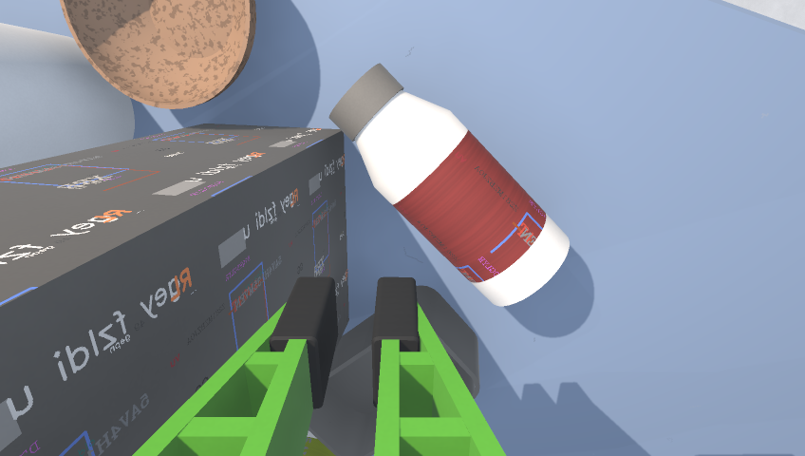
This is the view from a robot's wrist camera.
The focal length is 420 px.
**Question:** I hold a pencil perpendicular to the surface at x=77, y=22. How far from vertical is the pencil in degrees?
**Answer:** 82 degrees

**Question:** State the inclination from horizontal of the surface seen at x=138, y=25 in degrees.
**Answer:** 35 degrees

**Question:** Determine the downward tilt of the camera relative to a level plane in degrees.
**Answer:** 67 degrees

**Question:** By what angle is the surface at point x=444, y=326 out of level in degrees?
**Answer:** 90 degrees

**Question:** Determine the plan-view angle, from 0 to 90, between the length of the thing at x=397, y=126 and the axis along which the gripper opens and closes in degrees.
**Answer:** 44 degrees

